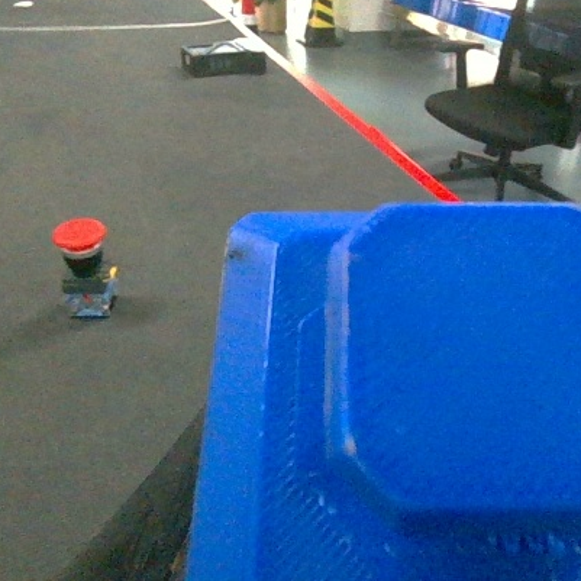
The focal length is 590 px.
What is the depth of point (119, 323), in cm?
48.6
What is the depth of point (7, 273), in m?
0.533
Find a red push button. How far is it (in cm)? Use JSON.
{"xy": [84, 265], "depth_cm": 46.3}
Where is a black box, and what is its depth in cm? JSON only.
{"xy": [223, 58], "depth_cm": 107.7}
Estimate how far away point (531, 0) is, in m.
2.353
